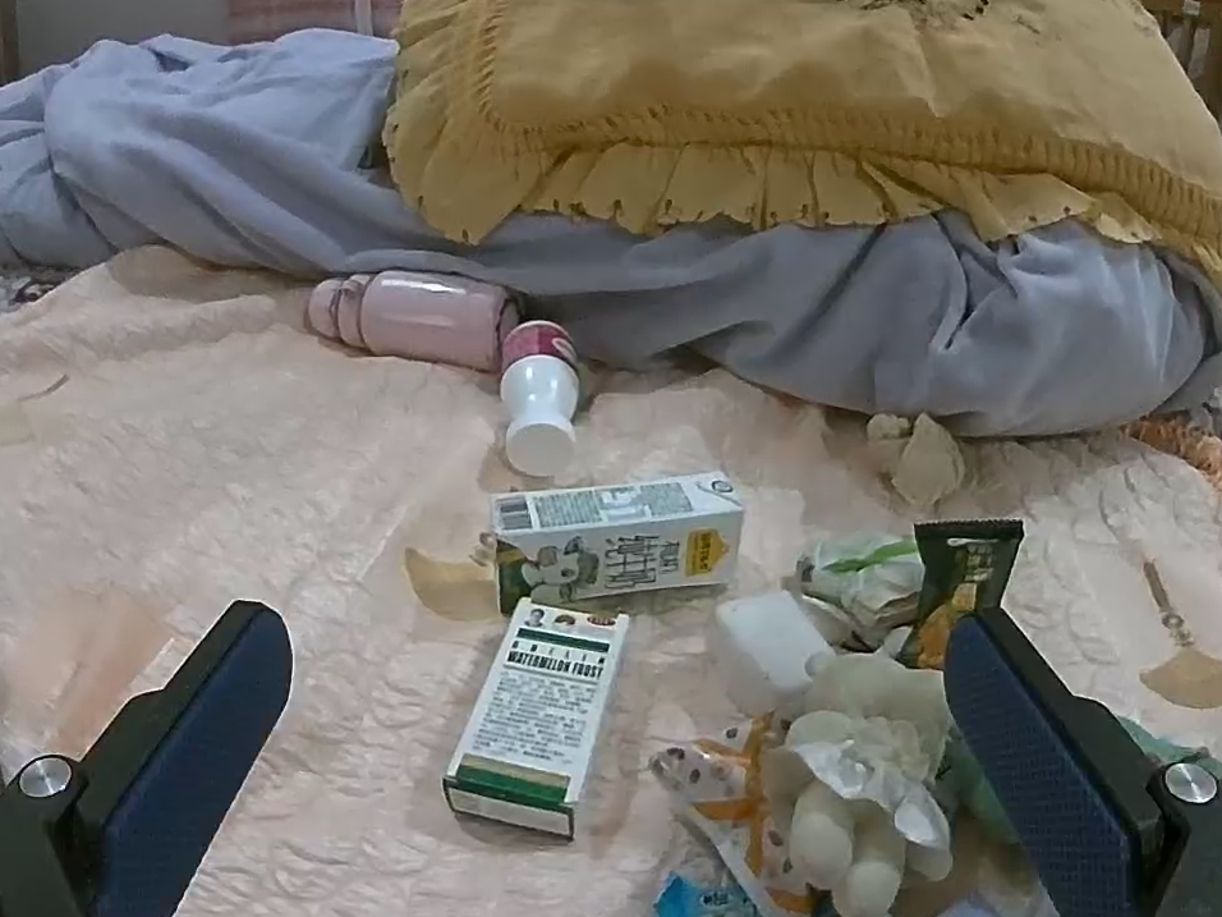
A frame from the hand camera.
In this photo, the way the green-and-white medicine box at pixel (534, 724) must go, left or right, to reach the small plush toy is right.
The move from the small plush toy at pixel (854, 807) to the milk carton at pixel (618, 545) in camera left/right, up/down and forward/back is 2.7 inches left, 2.0 inches up and 6.2 inches forward.
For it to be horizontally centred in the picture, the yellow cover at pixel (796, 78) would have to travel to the left.
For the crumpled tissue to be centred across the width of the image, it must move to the left.
